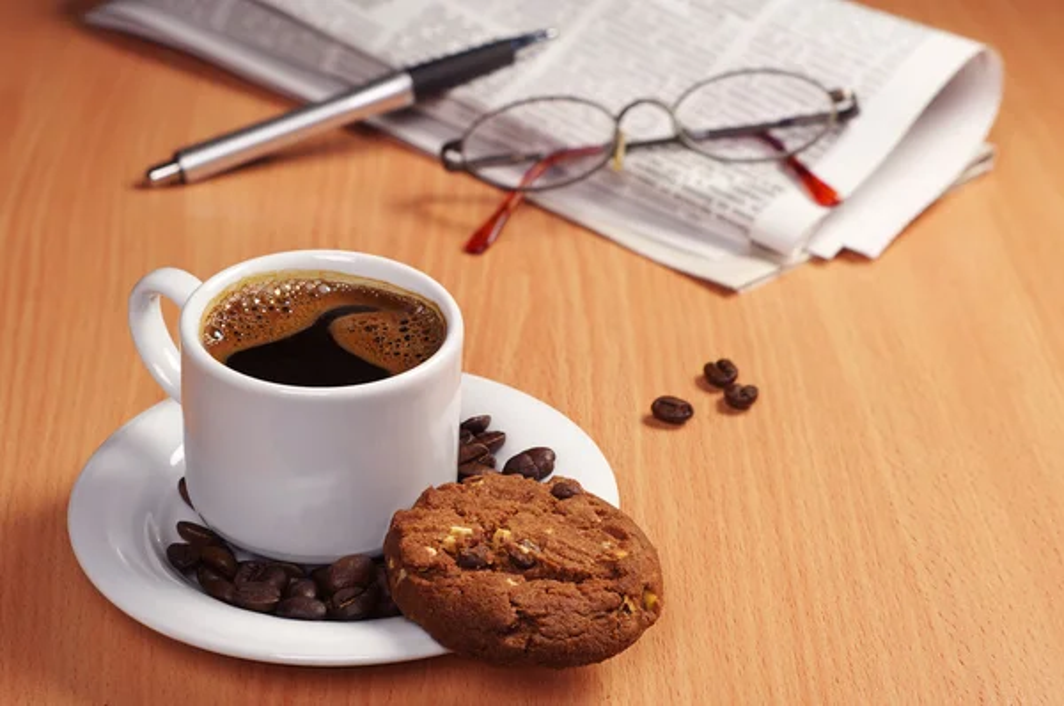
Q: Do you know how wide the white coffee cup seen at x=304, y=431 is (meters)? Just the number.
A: 0.072
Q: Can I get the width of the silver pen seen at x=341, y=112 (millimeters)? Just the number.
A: 9
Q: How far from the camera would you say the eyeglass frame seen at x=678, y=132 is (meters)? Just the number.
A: 0.731
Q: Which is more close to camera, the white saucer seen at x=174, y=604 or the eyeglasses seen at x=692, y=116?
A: white saucer
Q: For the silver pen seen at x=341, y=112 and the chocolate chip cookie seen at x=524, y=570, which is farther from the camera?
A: silver pen
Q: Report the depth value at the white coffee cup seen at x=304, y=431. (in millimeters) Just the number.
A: 495
